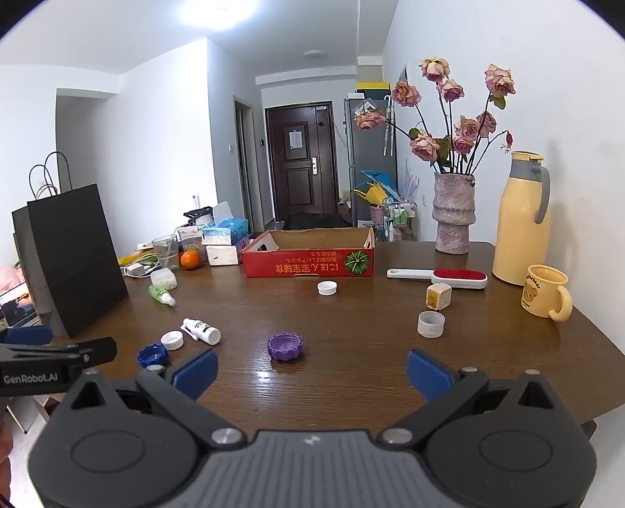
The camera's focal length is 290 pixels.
1. Does the width of the purple cap exceed 40 mm? Reply YES or NO.
YES
